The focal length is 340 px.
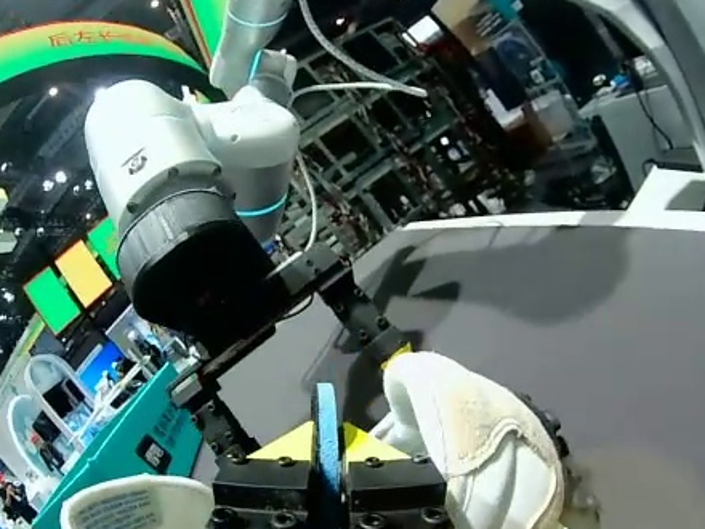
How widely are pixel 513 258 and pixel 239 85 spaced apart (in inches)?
21.17

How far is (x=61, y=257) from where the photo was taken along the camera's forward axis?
502.8cm

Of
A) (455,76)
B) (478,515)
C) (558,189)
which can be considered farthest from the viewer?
(455,76)

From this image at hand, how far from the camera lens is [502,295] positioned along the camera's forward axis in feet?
1.031

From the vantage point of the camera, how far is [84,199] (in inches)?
199.74

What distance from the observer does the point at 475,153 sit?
2549 mm

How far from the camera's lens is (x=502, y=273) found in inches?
13.87

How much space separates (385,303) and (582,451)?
39.5 cm

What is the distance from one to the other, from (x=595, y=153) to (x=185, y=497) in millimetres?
2466

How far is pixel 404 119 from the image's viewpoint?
7.759 ft

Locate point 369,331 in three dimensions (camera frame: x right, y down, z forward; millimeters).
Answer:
(9, 36, 181)

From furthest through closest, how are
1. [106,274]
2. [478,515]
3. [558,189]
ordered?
1. [106,274]
2. [558,189]
3. [478,515]

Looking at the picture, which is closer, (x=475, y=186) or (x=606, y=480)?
(x=606, y=480)

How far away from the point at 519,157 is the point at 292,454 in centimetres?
310.0

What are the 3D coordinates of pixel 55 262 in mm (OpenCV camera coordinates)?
(-6018, -266, 4942)

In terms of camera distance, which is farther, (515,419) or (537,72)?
(537,72)

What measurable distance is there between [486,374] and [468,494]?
0.180 m

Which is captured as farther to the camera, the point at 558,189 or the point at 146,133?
the point at 558,189

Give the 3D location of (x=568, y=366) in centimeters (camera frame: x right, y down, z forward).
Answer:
(14.4, 6.3, 18.5)

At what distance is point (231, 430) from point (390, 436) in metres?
0.096

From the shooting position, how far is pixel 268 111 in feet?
1.007

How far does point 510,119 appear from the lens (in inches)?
104.84

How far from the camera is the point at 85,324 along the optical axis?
16.817ft
